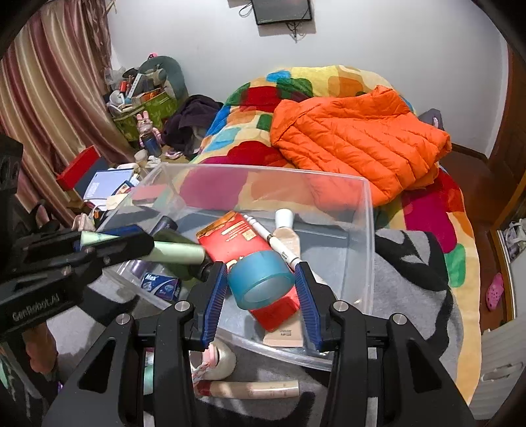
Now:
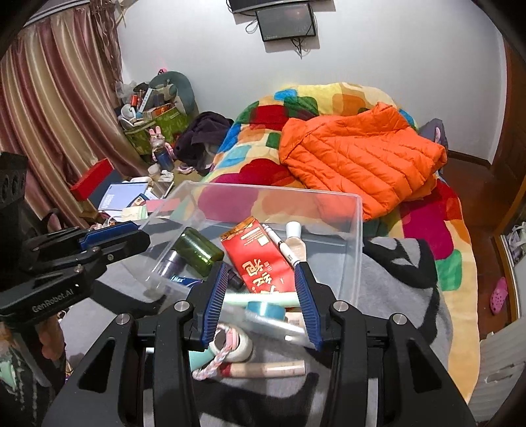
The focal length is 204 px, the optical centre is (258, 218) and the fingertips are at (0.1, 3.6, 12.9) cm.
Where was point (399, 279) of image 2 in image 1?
[409, 280]
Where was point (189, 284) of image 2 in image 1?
[164, 283]
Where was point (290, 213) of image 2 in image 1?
[281, 198]
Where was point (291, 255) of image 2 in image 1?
[285, 252]
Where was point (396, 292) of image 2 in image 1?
[406, 294]
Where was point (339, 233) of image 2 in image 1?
[338, 223]
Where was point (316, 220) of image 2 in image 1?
[310, 207]
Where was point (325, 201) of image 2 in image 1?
[321, 185]
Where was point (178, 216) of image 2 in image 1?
[159, 204]
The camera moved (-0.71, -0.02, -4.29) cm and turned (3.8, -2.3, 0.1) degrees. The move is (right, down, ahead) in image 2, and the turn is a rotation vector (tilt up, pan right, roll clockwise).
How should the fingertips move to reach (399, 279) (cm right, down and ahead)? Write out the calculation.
Match in image 1: (409, 280)
Lens distortion: too large to triangulate
Depth by eye ≈ 18.4 cm
Right of the camera ≈ 16.1 cm
Down from the camera ≈ 7.0 cm
Offset = (right, down, depth) − fingertips = (16.1, 7.0, 18.4) − (0.1, 3.6, 12.9) = (16.0, 3.4, 5.5) cm
Is that point where the fingertips would close? no
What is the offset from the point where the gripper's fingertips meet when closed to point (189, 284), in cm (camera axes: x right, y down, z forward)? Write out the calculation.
Match in image 1: (164, 283)
Lens distortion: too large to triangulate
Depth by eye ≈ 23.2 cm
Right of the camera ≈ -8.5 cm
Down from the camera ≈ 8.2 cm
Offset = (right, down, depth) − fingertips = (-8.5, 8.2, 23.2) − (0.1, 3.6, 12.9) = (-8.6, 4.6, 10.3) cm
Is that point where the fingertips would close? no
